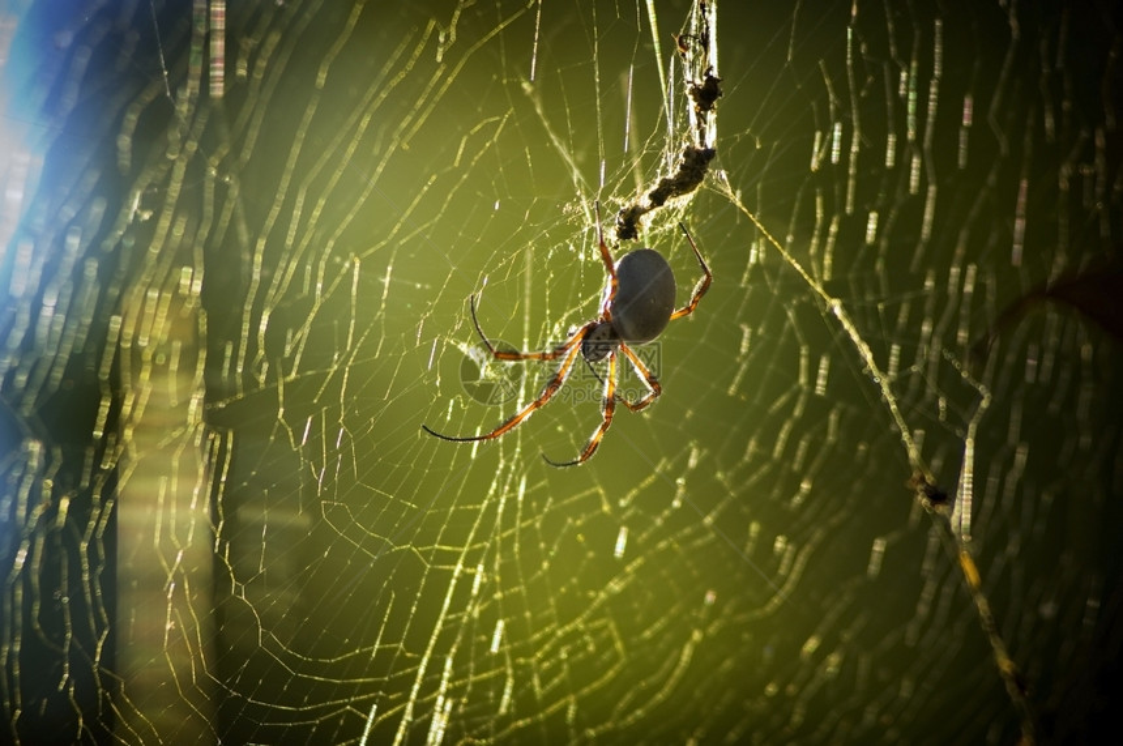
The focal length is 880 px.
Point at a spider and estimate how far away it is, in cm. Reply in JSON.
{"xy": [607, 336], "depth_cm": 14.7}
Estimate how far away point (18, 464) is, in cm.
12.4
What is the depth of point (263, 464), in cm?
13.2
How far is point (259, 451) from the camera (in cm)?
13.4
